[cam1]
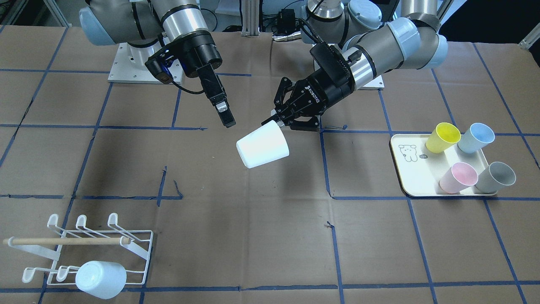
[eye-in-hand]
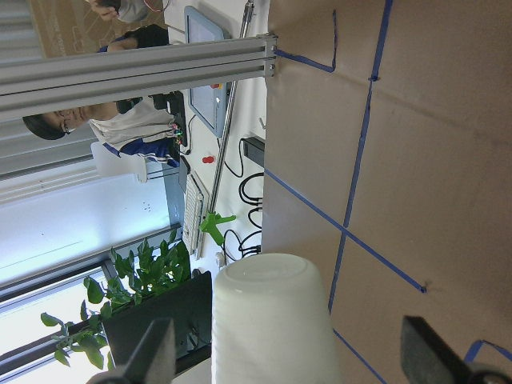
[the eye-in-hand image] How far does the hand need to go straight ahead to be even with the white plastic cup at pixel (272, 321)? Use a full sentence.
Measured along the approach axis, the fingertips are short of the white plastic cup at pixel (272, 321) by 1.1cm.

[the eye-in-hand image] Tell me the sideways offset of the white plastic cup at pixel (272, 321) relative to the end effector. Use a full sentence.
Lining my fingers up with the white plastic cup at pixel (272, 321) takes a sideways move of 0.5cm left.

